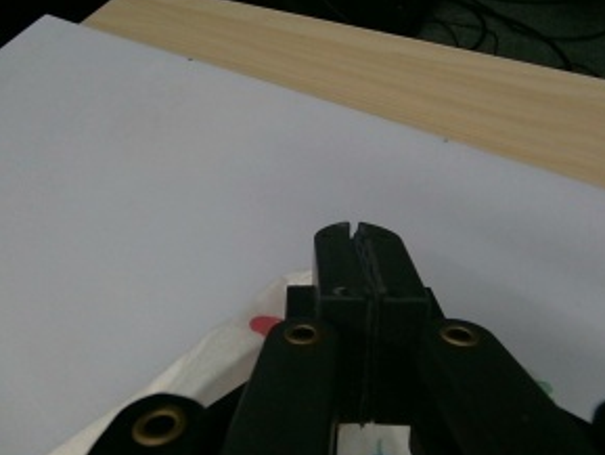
depth to the surface at (557, 45) = 121.2 centimeters
the surface at (451, 376) range from camera = 6.3 centimeters
the surface at (296, 152) to the surface at (279, 28) dist = 16.7 centimeters
